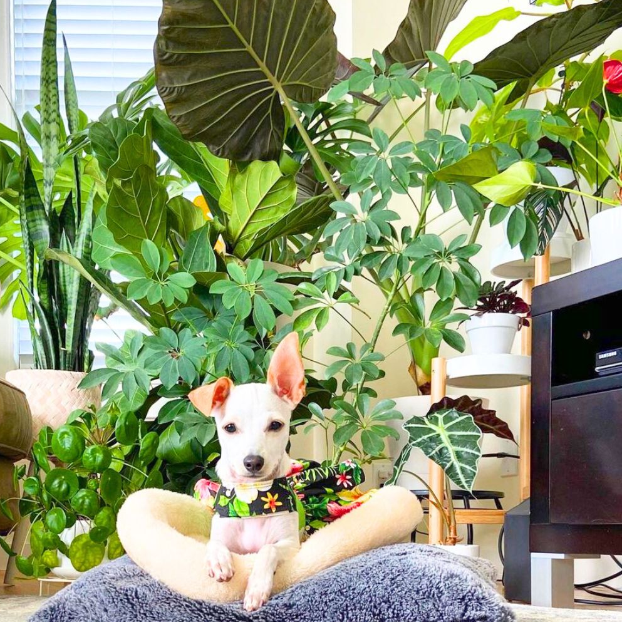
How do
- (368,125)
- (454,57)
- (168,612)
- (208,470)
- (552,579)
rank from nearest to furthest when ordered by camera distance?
1. (168,612)
2. (552,579)
3. (208,470)
4. (368,125)
5. (454,57)

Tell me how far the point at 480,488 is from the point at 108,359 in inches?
41.6

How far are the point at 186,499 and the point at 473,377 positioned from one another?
1016mm

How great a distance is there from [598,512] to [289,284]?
3.84 ft

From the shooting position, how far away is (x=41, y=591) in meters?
1.99

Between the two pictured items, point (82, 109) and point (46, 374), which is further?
point (82, 109)

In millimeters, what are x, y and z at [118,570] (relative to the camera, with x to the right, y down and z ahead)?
(-217, 292, 1035)

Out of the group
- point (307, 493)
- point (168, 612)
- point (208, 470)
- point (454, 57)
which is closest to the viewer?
point (168, 612)

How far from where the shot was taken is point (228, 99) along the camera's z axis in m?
2.16

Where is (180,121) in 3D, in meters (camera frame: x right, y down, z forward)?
(-0.30, -0.43, 2.11)

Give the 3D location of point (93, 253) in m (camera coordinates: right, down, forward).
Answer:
(-0.49, -0.13, 2.05)

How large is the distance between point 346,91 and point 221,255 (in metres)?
0.50

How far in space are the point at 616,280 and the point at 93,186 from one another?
139 cm

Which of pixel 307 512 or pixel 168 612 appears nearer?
pixel 168 612

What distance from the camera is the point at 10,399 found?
6.38 ft

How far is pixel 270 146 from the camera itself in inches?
89.5

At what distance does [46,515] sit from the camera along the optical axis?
183 centimetres

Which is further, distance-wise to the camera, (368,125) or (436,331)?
(368,125)

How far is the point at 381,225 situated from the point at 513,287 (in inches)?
36.3

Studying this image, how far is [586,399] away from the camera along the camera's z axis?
5.13ft

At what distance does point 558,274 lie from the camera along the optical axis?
2371 mm

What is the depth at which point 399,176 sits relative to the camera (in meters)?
1.93

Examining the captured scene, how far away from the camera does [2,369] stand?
10.0 feet
